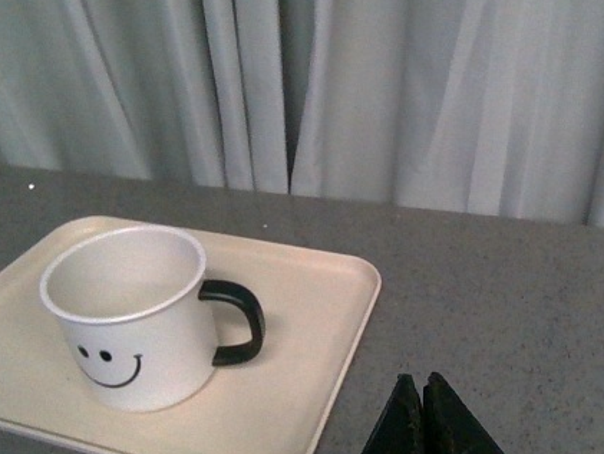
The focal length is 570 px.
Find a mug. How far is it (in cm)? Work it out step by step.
Location: (126, 292)
Edge pixels: (110, 231), (198, 387)
Size in pixels = √((198 - 110)² + (387 - 231)²) = 179 px
Real size ≈ 11.6 cm
Distance = focal length · real size / size in pixels = 570 · 11.6 / 179 = 36.9 cm
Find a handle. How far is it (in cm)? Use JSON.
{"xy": [217, 290], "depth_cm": 34.3}
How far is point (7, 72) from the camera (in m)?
0.585
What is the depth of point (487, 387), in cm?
38.6
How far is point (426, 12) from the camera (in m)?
0.461
